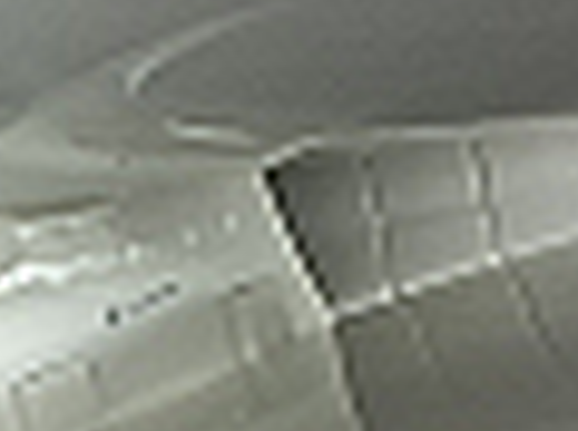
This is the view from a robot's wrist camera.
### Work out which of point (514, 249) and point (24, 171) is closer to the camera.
Point (24, 171)

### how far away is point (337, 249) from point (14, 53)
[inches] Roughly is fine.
17 inches

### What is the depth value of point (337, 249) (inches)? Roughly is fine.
25 inches

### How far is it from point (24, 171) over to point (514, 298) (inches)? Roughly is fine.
14 inches

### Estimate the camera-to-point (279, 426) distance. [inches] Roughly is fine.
18 inches

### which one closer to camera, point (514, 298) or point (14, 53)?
Point (14, 53)

